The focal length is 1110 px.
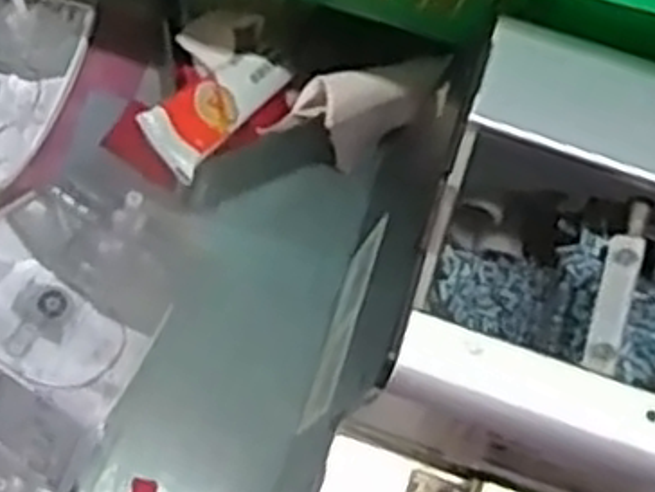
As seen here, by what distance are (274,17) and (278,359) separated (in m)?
0.138

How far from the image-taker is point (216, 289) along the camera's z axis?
0.453m

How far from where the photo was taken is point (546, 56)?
34.8 cm

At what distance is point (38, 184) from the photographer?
0.452m

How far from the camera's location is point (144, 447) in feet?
1.424

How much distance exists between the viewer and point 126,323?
435 mm

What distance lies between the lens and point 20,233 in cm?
44.2

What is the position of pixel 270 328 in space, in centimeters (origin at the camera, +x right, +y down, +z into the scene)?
(-2.3, 3.3, 45.3)

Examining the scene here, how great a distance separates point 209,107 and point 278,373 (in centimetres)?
11.1

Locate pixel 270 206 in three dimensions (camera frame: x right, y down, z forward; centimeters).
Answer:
(-2.4, -1.7, 47.2)

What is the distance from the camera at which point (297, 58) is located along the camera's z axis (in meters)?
0.455

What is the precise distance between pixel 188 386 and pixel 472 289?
116 mm

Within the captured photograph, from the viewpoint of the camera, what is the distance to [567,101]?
347 mm

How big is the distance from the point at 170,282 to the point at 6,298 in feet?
0.219

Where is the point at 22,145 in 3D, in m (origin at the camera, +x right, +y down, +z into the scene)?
(-0.114, -0.038, 0.404)

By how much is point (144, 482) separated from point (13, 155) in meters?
0.137

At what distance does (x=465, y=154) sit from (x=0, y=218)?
0.654 ft

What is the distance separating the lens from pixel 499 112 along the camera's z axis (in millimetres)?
343
